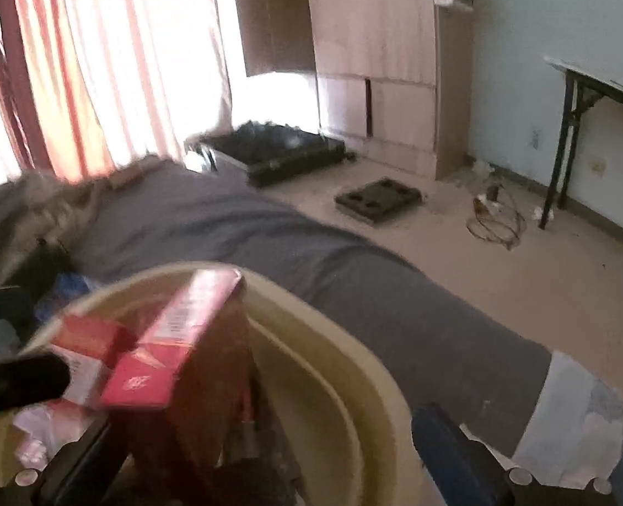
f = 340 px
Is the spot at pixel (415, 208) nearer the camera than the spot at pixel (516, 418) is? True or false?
false
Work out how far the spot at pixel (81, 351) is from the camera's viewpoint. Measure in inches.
about 6.9 in
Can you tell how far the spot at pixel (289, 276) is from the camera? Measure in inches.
about 11.7 in
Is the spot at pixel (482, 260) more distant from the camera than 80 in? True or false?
false
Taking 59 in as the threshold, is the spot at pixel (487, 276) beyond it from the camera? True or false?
false
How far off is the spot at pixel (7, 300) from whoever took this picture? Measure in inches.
about 5.9 in
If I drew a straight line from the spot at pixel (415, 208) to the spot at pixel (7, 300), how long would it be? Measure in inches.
about 59.3 in
